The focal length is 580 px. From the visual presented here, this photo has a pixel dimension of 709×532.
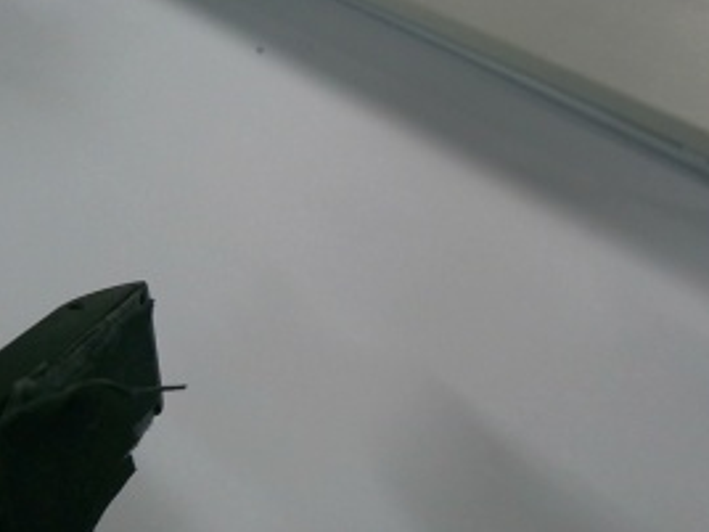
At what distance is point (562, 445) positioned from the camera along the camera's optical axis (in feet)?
0.46

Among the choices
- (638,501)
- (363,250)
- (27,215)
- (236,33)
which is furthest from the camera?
(236,33)

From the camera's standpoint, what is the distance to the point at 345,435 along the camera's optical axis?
14.8 cm

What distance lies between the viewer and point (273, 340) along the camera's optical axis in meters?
0.17

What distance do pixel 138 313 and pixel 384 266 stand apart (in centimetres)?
10.0

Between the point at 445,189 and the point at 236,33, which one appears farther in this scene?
the point at 236,33

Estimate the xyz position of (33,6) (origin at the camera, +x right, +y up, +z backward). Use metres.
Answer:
(-0.148, 0.120, -0.274)

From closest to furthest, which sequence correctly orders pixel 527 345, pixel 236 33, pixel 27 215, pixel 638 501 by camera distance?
pixel 638 501
pixel 527 345
pixel 27 215
pixel 236 33

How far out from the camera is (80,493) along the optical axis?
0.07m

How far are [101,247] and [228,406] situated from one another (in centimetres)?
7.3

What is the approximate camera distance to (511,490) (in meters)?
0.14

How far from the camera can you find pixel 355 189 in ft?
0.63

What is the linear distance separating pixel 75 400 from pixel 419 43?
20.4 cm

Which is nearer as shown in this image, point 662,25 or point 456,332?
point 456,332

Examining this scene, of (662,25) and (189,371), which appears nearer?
(189,371)

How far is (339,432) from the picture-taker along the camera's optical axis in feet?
0.49

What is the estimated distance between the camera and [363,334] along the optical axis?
6.42 inches

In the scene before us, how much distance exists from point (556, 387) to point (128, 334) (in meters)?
0.11

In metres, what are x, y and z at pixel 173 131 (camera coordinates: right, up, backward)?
(-0.067, 0.050, -0.218)

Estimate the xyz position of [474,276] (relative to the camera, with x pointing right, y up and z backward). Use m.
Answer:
(0.036, -0.003, -0.170)

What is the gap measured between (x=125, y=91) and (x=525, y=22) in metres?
0.16

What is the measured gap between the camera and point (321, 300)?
17.1 centimetres

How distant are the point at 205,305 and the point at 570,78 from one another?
143mm
